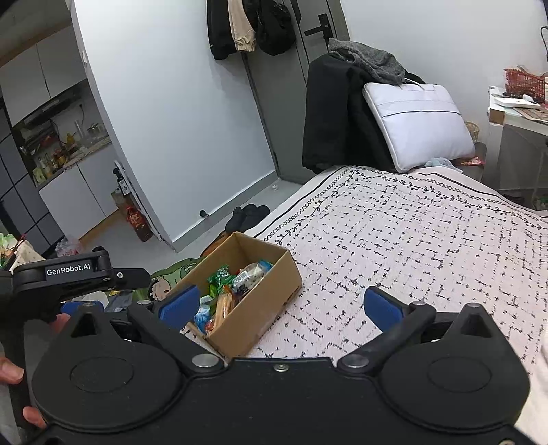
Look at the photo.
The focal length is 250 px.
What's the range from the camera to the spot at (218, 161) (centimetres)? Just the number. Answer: 154.8
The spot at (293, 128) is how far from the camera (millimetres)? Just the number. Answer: 1531
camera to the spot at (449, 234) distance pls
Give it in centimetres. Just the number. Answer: 44.7
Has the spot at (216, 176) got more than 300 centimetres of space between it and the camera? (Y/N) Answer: N
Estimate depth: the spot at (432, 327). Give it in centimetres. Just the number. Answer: 7.7
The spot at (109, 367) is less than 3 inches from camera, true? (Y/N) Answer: Y
